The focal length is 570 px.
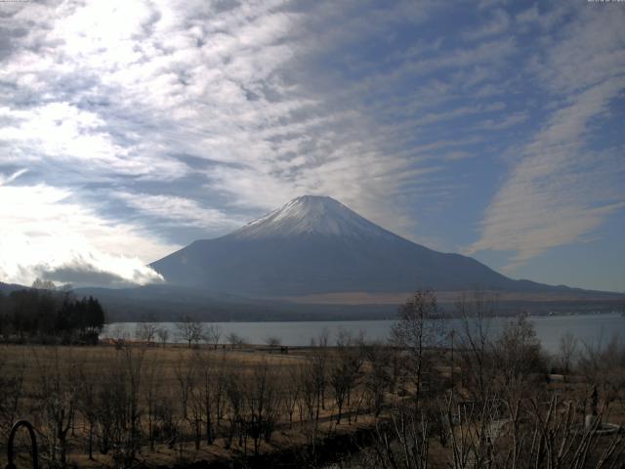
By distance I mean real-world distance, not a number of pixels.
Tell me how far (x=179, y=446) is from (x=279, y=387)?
25.0 feet

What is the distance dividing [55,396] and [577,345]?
213ft

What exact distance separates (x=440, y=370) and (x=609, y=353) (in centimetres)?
1257

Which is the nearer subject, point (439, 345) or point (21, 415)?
point (21, 415)

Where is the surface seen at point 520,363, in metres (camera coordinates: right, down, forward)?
(9.82, 6.10, 27.06)

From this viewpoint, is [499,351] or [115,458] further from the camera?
[499,351]

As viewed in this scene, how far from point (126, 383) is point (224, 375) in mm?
4329

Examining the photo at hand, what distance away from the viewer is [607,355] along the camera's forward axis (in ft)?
134

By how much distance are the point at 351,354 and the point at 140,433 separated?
2114cm

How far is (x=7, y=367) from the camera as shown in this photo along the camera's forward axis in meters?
33.8

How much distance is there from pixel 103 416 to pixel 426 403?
13447 mm

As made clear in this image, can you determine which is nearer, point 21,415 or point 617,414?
point 21,415

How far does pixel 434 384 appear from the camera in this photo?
33000mm

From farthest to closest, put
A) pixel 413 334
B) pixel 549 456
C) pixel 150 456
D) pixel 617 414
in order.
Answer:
pixel 413 334
pixel 617 414
pixel 150 456
pixel 549 456

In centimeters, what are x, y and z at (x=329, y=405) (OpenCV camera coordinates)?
(104, 1046, 3506)

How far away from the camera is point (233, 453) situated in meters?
23.4

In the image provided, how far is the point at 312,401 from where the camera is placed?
34156mm

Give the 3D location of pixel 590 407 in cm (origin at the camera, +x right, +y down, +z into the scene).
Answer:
(1369, 854, 2831)

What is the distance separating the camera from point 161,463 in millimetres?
21125

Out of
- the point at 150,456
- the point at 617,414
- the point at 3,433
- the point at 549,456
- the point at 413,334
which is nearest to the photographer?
the point at 549,456

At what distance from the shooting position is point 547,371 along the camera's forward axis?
43.8 m

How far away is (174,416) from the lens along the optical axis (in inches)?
1081

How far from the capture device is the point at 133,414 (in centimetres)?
2130
